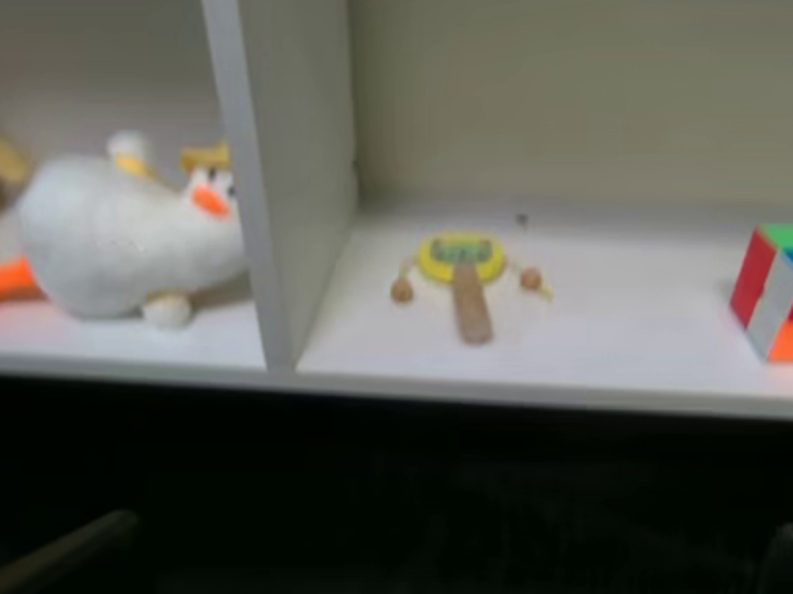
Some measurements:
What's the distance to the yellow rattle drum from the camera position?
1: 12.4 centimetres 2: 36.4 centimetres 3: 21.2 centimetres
2
